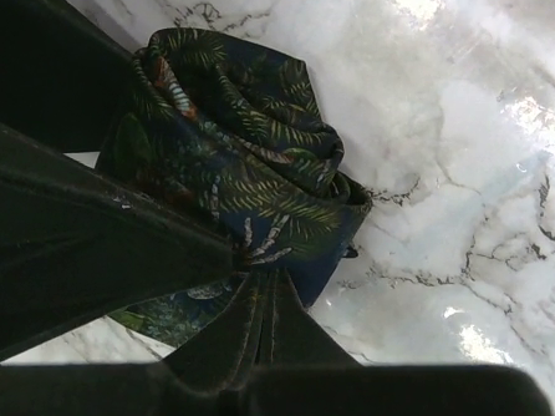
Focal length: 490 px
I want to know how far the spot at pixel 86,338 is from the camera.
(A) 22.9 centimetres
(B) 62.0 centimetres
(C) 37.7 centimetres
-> (A)
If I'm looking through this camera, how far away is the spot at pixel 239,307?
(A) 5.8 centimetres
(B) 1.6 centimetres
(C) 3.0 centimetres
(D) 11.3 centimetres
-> (D)
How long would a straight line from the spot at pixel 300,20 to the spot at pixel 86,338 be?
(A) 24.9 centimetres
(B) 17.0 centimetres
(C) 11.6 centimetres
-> (B)
